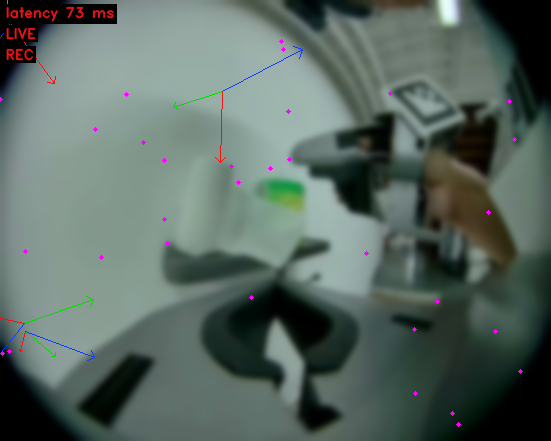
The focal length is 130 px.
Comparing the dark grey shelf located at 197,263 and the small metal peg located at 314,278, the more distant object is the small metal peg.
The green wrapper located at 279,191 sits 184 mm from the camera.
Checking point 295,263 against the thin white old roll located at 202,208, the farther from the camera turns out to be point 295,263.
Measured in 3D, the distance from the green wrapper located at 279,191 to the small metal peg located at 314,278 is 213 mm.
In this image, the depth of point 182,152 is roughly 157 mm.
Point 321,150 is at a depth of 118 mm.
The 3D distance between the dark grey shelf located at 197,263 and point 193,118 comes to 229 mm.
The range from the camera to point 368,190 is 155 mm.
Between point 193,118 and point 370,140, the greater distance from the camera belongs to point 193,118.
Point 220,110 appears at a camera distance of 193 mm.
